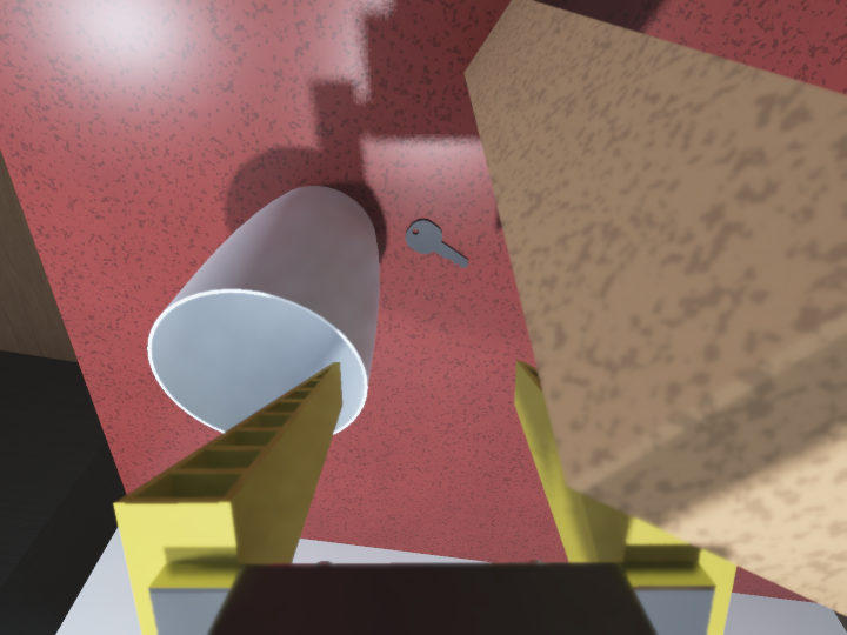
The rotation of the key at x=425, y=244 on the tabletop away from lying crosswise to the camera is 37°.
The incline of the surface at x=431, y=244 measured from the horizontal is 1°.
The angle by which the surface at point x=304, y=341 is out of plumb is 5°.
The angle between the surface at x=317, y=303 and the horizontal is 90°.
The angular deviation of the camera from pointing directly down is 38°.
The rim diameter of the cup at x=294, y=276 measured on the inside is 3 inches.
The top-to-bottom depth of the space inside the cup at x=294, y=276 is 5 inches.
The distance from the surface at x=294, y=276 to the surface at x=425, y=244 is 5 inches.
